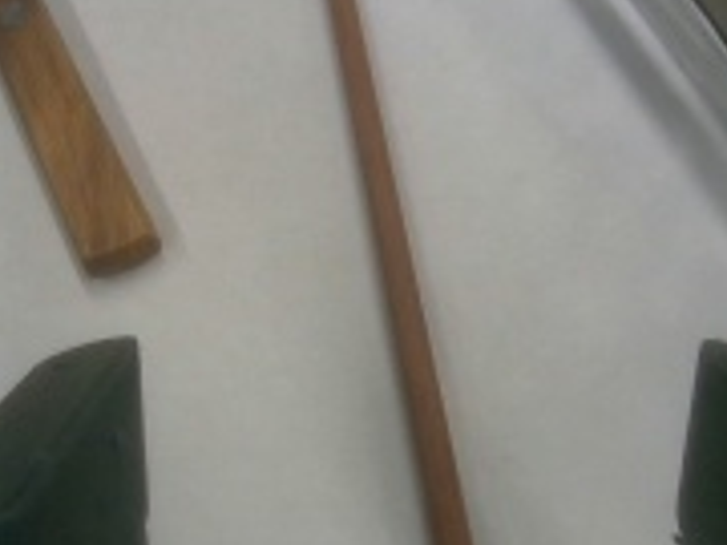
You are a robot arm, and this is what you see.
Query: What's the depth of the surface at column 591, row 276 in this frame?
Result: 18 cm
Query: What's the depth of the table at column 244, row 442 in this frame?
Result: 17 cm
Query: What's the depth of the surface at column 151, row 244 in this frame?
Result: 18 cm
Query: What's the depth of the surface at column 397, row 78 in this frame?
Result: 20 cm
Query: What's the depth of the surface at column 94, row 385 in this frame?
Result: 9 cm
